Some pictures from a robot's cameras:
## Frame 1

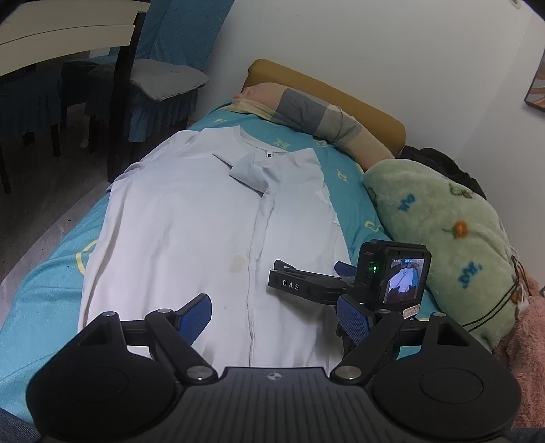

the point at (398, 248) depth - 9 inches.
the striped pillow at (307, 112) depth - 32 inches.
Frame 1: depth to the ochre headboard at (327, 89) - 41 inches.
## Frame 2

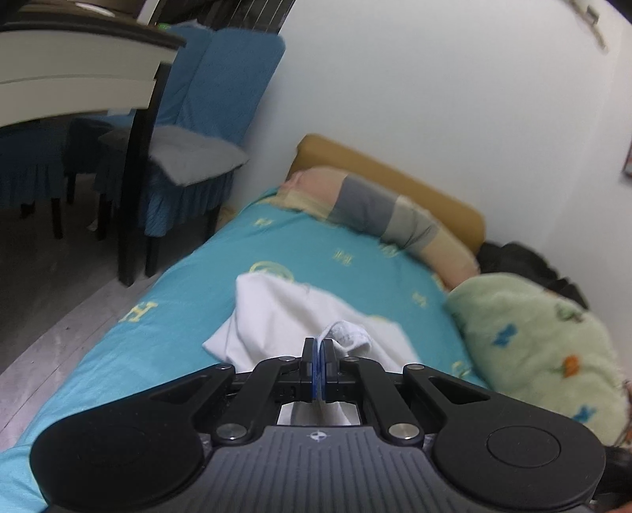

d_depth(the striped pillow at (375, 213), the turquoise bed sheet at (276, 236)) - 8 inches.
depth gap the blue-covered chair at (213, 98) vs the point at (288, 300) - 24 inches.
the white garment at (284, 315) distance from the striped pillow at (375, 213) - 22 inches.
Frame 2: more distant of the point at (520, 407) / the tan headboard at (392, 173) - The tan headboard at (392, 173).
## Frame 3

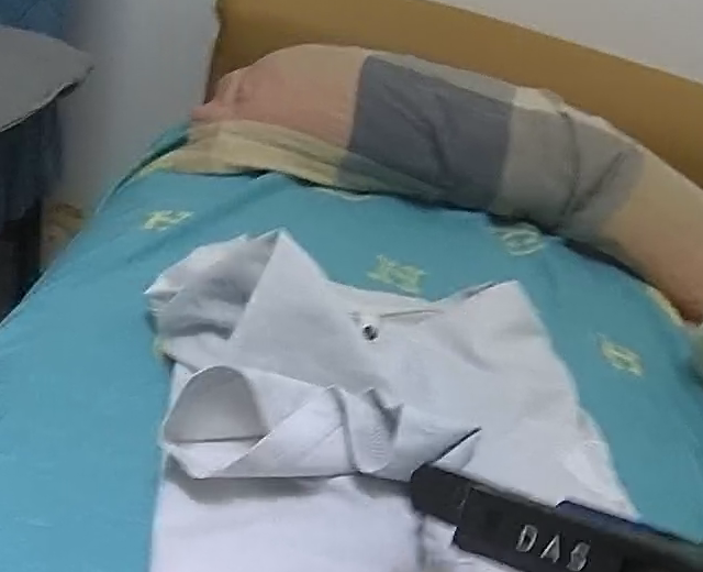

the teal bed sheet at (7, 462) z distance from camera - 14 inches.
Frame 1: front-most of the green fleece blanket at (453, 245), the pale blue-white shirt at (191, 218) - The pale blue-white shirt.
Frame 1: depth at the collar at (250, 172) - 18 inches.
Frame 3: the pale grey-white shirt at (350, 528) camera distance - 14 inches.
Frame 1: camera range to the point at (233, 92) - 47 inches.
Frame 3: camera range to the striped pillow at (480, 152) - 33 inches.
